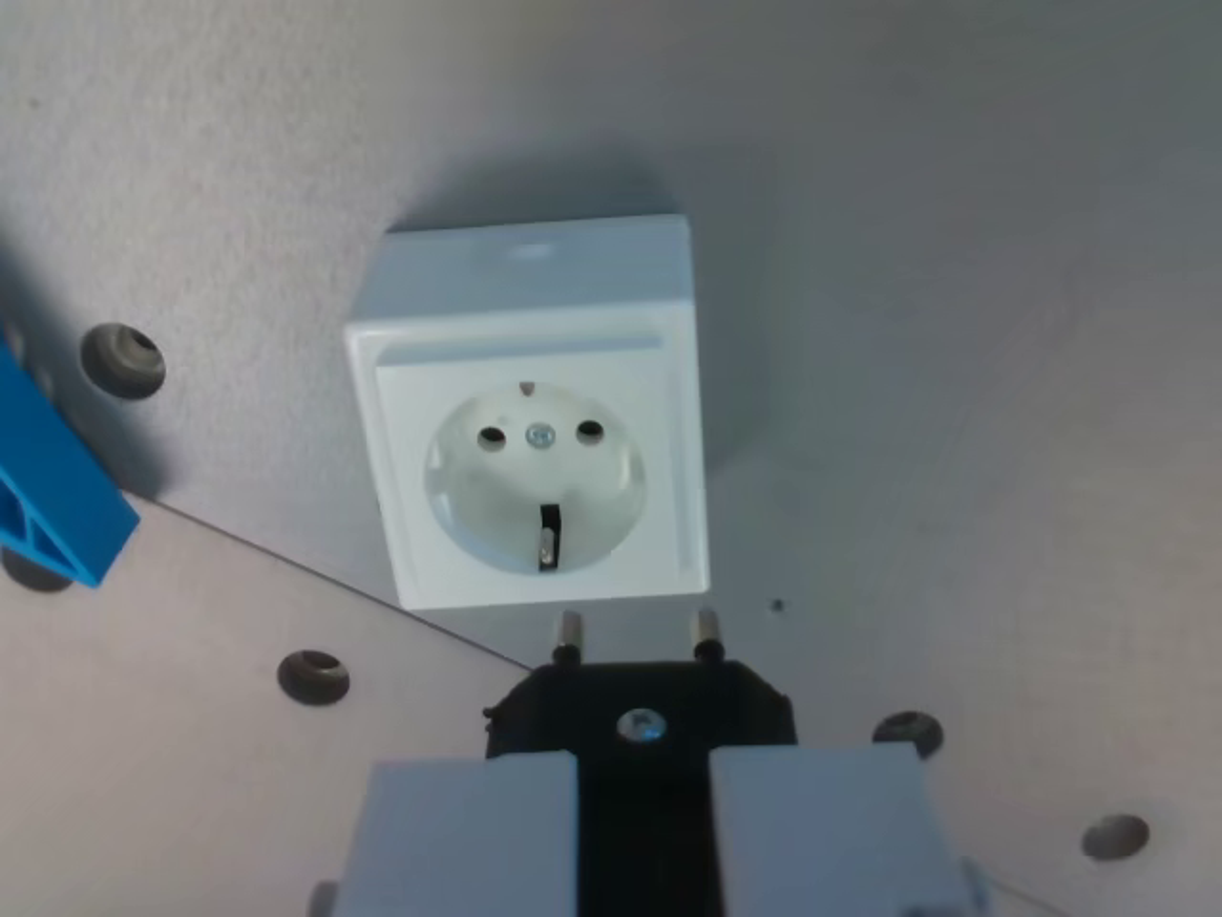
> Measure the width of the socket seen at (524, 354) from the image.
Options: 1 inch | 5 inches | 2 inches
2 inches
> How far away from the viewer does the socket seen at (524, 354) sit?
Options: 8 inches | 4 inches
8 inches
